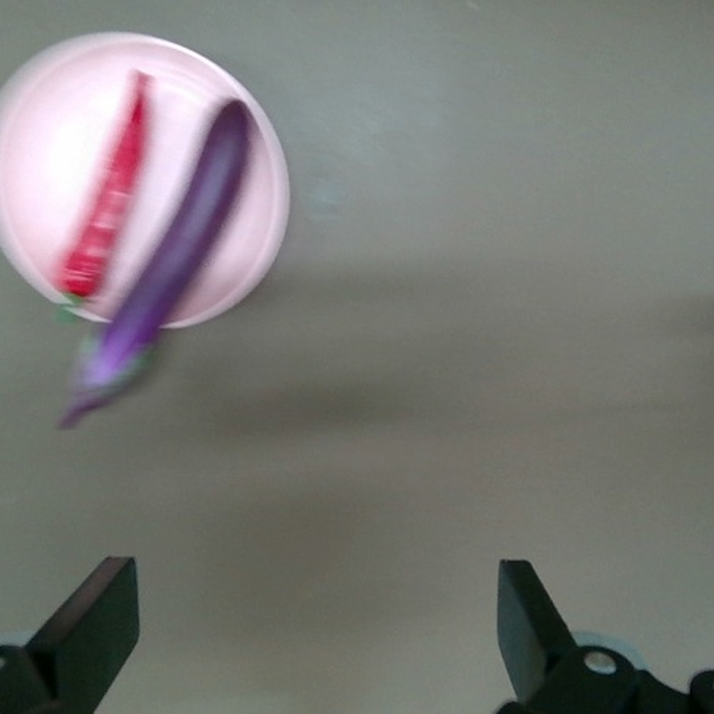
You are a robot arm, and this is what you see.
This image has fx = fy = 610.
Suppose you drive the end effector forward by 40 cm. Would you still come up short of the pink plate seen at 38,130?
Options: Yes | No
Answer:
No
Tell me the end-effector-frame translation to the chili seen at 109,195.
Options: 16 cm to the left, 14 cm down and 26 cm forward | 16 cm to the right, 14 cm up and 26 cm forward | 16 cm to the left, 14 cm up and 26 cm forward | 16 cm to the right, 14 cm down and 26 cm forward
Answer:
16 cm to the left, 14 cm up and 26 cm forward
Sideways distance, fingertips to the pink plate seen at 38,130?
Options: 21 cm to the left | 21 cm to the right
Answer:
21 cm to the left
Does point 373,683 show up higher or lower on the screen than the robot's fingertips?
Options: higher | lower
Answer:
lower
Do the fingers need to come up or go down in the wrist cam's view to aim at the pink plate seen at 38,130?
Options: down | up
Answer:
up
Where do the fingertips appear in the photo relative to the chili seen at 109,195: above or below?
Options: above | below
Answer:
below
